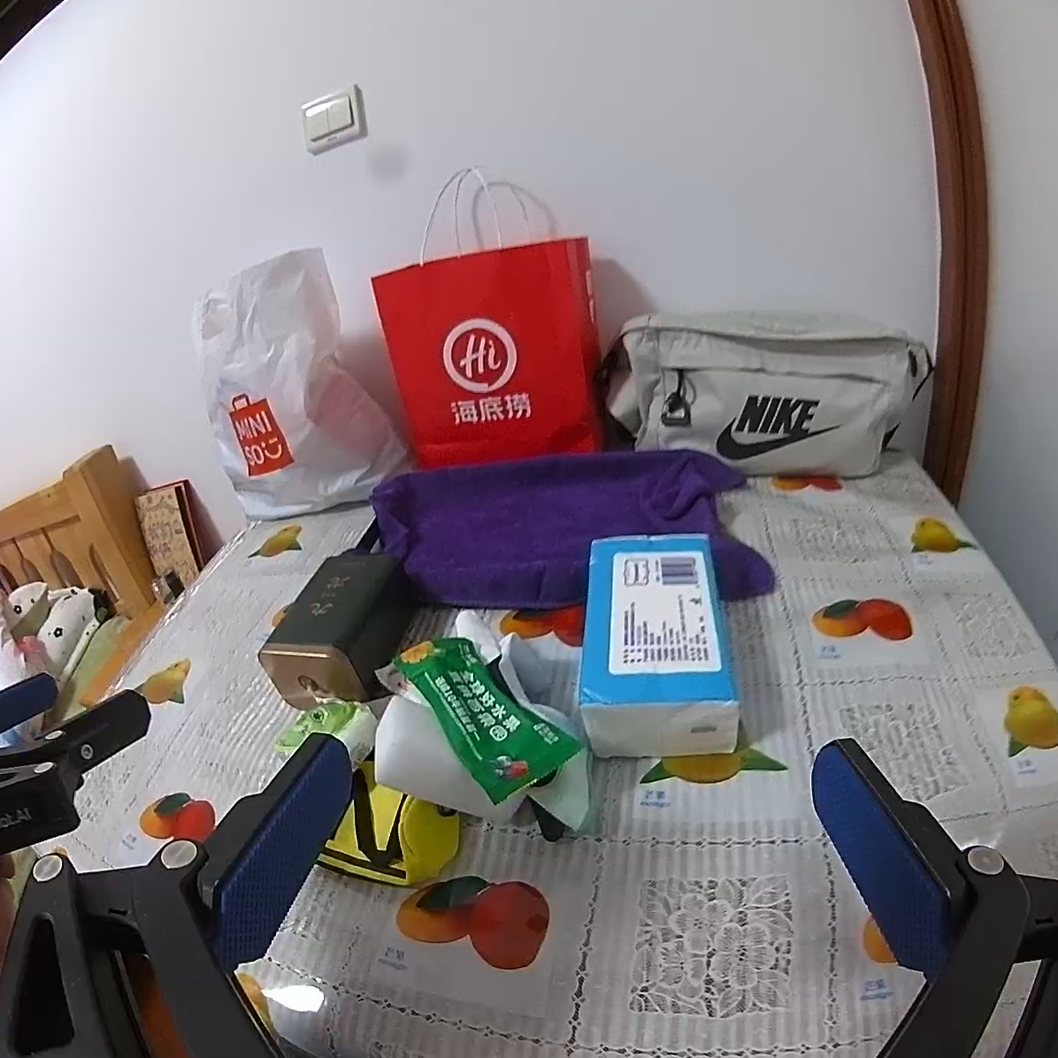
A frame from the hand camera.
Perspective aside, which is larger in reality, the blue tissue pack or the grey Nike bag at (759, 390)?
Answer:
The grey Nike bag.
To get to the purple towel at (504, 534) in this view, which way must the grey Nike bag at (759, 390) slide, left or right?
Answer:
Left.
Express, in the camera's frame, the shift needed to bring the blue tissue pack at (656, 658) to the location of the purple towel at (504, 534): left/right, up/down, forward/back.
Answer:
Left: 0.120 meters; up: 0.091 meters; forward: 0.229 meters.
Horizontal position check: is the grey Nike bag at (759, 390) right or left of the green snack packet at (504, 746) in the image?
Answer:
Right.
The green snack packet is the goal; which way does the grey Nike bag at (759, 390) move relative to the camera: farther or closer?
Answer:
Closer.
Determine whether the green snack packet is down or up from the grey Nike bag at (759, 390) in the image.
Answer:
Down.
